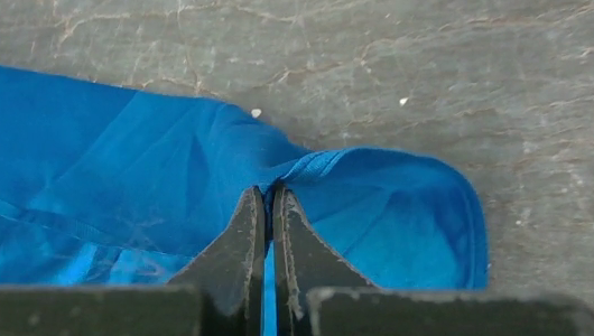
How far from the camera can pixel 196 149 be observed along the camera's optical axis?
1.057 feet

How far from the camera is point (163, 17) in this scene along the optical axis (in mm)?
393

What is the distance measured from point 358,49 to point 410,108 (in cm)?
5.7

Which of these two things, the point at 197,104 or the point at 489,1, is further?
the point at 197,104

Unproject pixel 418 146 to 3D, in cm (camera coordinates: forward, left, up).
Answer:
(28.5, -7.0, 1.3)

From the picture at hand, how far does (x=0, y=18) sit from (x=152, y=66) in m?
0.220

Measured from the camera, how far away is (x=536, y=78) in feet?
0.908

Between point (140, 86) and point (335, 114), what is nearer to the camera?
point (335, 114)

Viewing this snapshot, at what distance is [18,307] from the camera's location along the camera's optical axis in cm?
3.3

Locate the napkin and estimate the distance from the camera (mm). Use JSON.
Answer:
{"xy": [84, 155], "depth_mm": 346}

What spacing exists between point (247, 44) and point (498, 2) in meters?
0.171

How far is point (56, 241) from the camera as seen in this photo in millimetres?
337

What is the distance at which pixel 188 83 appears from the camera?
0.358 m

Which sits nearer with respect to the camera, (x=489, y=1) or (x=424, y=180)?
(x=424, y=180)

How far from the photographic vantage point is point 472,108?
0.283 metres

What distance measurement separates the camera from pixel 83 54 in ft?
1.340

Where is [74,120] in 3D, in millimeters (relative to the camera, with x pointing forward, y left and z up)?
(358, 169, 36)

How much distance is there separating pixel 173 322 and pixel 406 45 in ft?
0.991
